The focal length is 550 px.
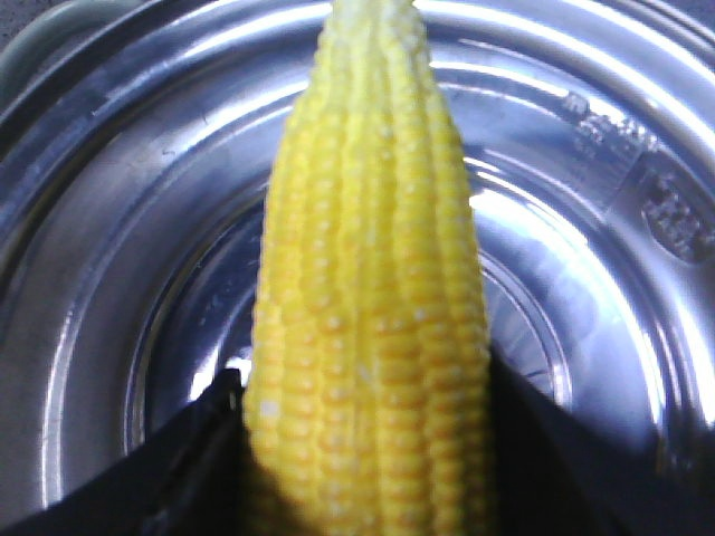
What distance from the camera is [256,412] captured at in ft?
0.29

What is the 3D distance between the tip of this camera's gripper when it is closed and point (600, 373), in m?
0.08

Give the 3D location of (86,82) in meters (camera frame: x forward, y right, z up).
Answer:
(0.157, -0.076, 0.049)

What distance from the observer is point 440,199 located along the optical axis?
0.322 feet

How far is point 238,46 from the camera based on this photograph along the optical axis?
0.16 m

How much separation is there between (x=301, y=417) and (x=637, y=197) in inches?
4.16

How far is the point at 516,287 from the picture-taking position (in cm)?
17.6

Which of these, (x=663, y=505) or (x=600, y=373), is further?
(x=600, y=373)

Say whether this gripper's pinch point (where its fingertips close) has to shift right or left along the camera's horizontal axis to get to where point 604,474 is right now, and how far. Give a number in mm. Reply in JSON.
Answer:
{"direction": "right", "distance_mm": 30}

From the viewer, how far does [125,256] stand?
0.599ft

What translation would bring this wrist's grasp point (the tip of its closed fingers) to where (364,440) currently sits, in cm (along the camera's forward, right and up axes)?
(-3.2, -0.1, 0.4)

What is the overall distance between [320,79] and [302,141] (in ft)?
0.05

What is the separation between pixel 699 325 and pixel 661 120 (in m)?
0.05

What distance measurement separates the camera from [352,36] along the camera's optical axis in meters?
0.11

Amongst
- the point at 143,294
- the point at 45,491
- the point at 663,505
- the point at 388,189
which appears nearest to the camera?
the point at 663,505

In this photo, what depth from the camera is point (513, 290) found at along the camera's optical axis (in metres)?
0.18

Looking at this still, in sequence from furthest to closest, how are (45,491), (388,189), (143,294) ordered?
(143,294), (45,491), (388,189)

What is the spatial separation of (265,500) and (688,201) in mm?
115

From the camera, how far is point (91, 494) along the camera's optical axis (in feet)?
0.24

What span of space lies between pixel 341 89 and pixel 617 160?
0.267 ft

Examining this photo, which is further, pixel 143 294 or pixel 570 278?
pixel 143 294

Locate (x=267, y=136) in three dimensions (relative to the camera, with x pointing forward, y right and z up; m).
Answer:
(0.181, -0.028, 0.039)

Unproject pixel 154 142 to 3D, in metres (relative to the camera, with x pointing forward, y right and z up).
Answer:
(0.174, -0.063, 0.036)

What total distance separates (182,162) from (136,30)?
4.2 cm

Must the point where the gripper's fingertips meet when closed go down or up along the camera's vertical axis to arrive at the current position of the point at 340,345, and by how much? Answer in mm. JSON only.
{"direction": "up", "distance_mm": 18}

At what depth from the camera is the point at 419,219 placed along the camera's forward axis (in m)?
0.10
